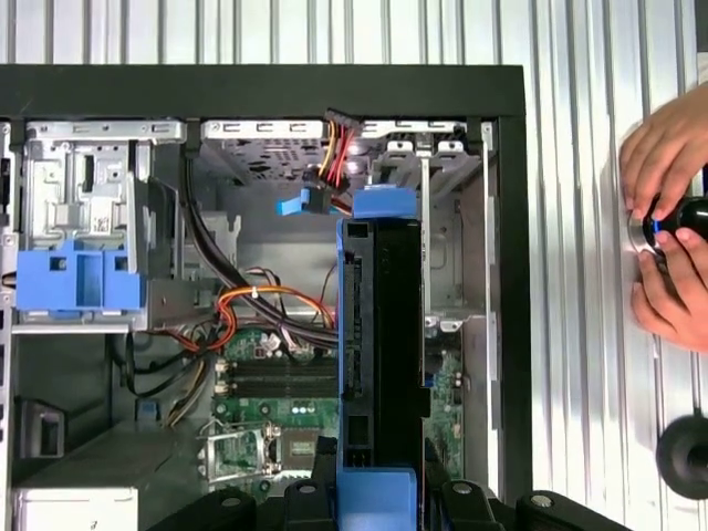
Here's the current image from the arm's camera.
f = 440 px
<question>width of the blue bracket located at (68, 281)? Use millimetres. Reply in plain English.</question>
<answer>The real width of the blue bracket located at (68, 281) is roughly 47 mm.</answer>
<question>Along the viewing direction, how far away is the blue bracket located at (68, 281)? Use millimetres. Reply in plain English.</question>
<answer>Seen from the camera, the blue bracket located at (68, 281) lies at a depth of 280 mm.</answer>
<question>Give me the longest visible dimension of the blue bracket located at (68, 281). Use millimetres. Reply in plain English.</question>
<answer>The estimate for the length of the blue bracket located at (68, 281) is 83 mm.</answer>
